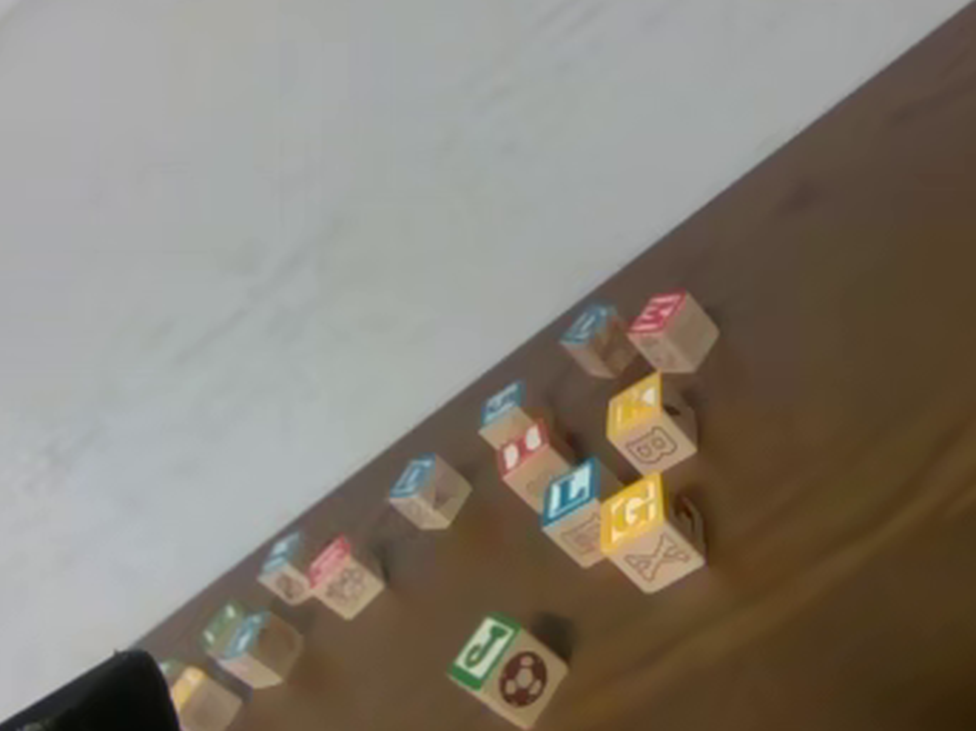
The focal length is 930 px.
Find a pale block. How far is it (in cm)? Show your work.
Location: (653, 428)
Opposite edges: (629, 390), (676, 465)
Apparent span = sqrt((676 - 629)^2 + (465 - 390)^2) = 89 px
Actual span ≈ 4.0 cm
Depth = focal length * actual span / apparent span = 930 * 4.0 / 89 = 41.8 cm
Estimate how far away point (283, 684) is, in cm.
51.2
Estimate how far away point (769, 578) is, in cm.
33.6
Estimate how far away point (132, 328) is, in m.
0.603
